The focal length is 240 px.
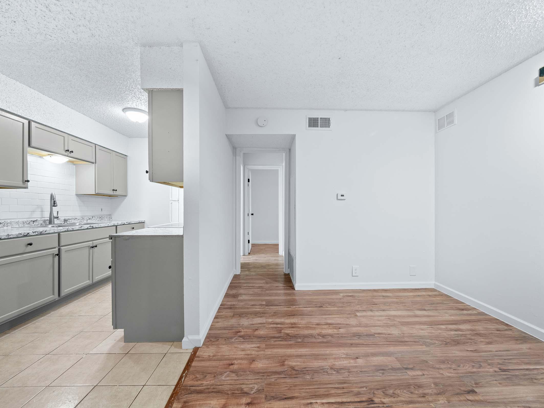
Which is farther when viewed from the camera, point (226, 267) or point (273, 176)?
point (273, 176)

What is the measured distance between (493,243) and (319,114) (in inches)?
96.8

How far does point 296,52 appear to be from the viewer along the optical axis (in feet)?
6.97

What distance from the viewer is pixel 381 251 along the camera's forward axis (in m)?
3.39

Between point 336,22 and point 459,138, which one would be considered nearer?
point 336,22

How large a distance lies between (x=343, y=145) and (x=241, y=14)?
212cm

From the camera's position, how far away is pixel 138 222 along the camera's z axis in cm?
424

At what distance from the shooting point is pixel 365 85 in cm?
271

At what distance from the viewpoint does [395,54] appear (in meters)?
2.15

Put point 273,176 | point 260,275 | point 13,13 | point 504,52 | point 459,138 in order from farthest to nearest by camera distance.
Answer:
point 273,176, point 260,275, point 459,138, point 504,52, point 13,13

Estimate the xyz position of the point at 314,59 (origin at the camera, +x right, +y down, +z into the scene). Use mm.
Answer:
(390, -1322, 2216)

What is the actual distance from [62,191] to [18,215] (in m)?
0.72

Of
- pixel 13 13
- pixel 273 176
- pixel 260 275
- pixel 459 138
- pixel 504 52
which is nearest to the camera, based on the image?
pixel 13 13

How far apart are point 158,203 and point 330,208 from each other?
3.25 meters

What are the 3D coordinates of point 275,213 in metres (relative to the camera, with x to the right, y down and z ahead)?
(0.12, 0.30, 7.76)

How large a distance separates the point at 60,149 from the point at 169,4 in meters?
2.62

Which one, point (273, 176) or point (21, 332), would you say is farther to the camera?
point (273, 176)

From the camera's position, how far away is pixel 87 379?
5.28 ft

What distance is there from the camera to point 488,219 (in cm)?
259

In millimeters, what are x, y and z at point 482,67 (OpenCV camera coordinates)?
(2020, -1309, 2354)

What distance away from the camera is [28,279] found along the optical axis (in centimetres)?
233

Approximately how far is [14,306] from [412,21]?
408 centimetres

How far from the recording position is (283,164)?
15.7ft
